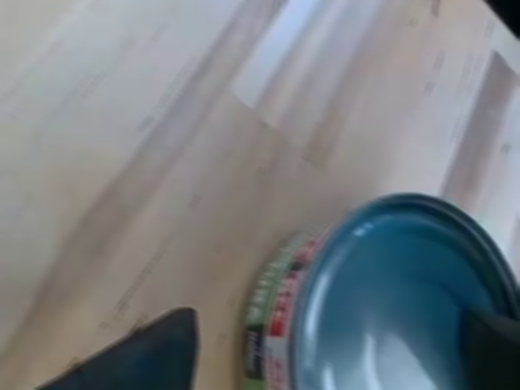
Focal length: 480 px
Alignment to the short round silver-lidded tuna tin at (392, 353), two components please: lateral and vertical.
Right 0.6in, down 0.5in.
